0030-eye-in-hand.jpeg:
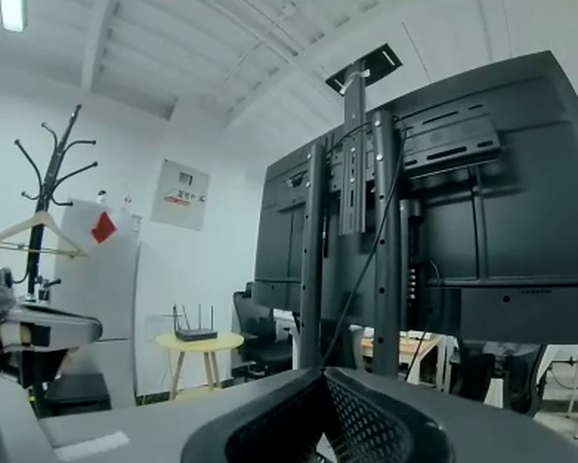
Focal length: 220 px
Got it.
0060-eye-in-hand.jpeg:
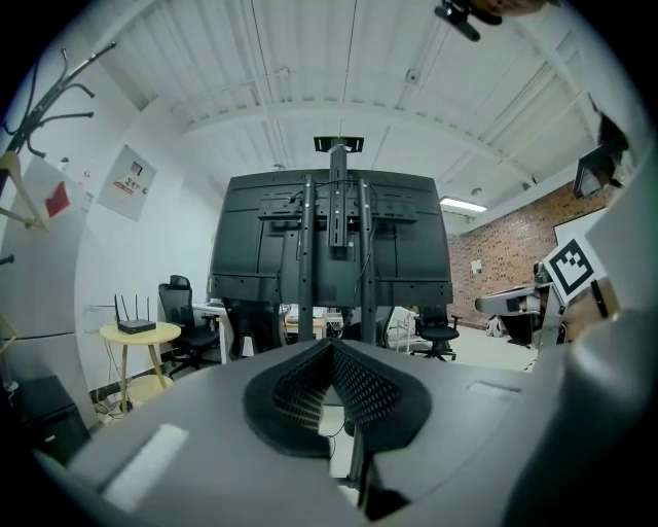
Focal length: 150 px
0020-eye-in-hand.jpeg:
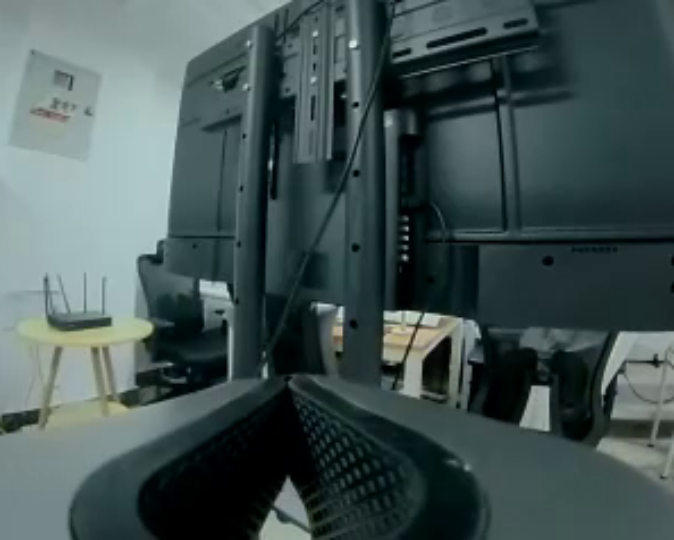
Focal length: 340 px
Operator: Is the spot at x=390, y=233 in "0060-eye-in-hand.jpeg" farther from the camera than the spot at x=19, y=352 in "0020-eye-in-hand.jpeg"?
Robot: No
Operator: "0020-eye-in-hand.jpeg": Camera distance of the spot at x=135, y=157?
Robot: Roughly 1910 mm
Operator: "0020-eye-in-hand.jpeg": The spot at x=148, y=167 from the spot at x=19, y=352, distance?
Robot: Roughly 1408 mm
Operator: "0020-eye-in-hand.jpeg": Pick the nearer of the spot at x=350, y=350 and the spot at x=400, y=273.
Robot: The spot at x=350, y=350
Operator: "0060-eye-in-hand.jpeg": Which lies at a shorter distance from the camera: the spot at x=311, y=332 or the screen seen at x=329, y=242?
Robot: The spot at x=311, y=332
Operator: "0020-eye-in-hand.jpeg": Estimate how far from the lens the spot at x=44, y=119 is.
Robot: Roughly 1358 mm
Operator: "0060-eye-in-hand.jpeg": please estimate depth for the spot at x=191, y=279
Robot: Roughly 1774 mm
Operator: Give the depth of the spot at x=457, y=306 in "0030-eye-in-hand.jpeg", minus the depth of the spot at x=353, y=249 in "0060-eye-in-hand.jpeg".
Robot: -270 mm
